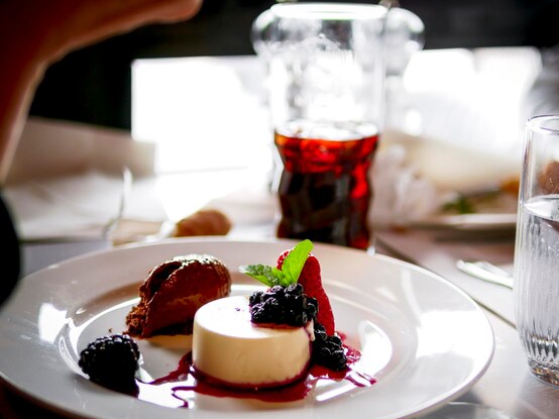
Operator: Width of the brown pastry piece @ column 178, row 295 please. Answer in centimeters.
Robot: 3.9 cm
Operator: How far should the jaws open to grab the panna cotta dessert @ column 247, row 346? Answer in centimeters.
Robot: 6.2 cm
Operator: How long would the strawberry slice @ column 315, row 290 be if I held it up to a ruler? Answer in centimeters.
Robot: 5.1 cm
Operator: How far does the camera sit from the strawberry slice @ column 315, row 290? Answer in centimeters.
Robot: 70.9 cm
